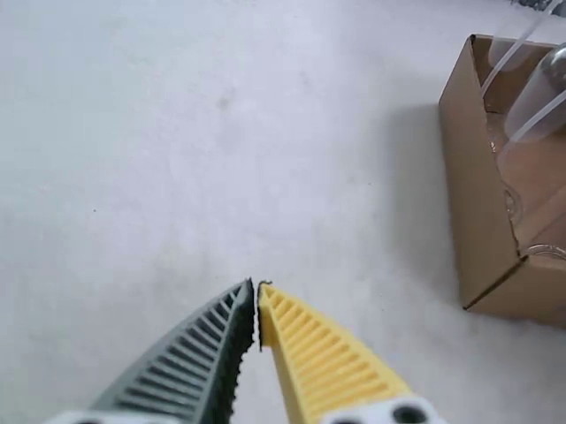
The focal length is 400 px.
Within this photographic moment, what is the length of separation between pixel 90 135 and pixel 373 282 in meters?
0.183

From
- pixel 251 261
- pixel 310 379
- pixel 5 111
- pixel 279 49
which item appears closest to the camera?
pixel 310 379

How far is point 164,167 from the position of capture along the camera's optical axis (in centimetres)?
22.9

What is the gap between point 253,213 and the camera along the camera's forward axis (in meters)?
0.215

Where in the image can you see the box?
[482,203]

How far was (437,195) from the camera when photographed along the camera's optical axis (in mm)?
236

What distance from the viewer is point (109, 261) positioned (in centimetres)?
19.3

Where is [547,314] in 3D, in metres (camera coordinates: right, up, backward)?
(0.122, -0.046, -0.185)

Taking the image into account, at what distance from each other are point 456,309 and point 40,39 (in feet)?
1.056

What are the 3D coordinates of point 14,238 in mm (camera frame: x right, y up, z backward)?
(-132, -12, -196)

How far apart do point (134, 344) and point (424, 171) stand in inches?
7.29

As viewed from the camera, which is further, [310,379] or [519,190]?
[519,190]

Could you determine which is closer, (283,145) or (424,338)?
(424,338)

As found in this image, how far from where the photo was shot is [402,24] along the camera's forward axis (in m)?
0.336

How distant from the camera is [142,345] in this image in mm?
173

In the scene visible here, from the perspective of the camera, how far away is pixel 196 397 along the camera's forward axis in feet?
0.273

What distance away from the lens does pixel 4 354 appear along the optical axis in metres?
0.166

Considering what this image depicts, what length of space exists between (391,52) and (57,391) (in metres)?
0.303
